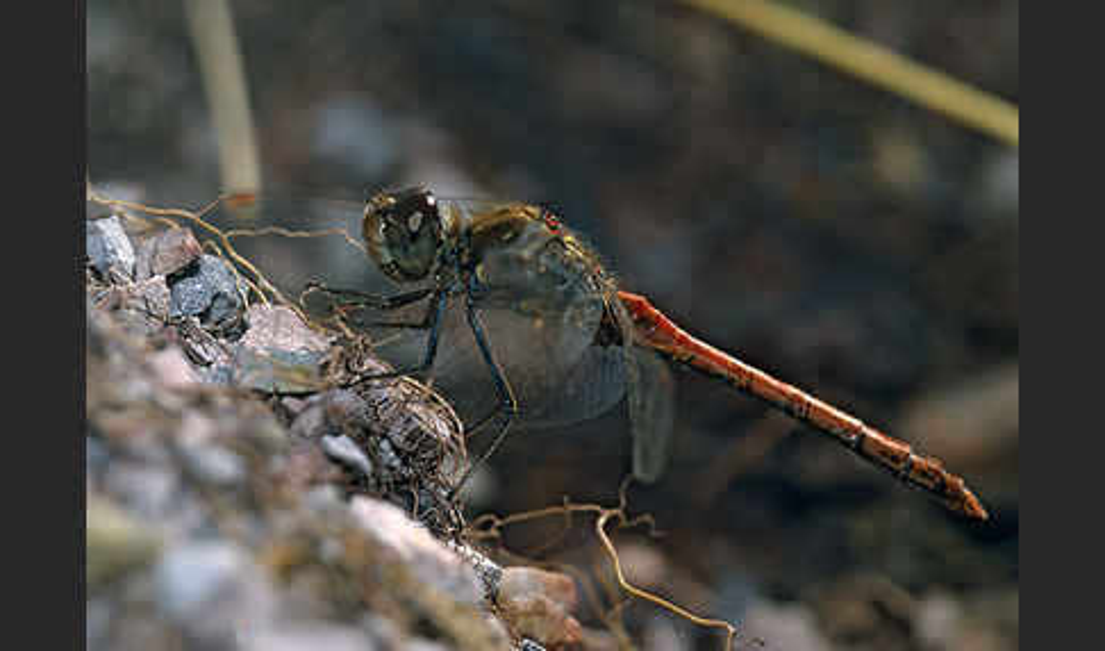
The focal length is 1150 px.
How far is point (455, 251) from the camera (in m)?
0.063
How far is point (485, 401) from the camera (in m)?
0.066
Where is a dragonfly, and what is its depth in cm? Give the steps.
Position in the image: (542, 331)
Edge pixels: (228, 201), (985, 515)
Apparent size = sqrt((985 - 228)**2 + (515 - 201)**2) = 820 px
Actual size ~ 4.7 cm
Depth = focal length * actual size / apparent size = 1150 * 4.7 / 820 = 6.6 cm
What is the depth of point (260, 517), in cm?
4.2
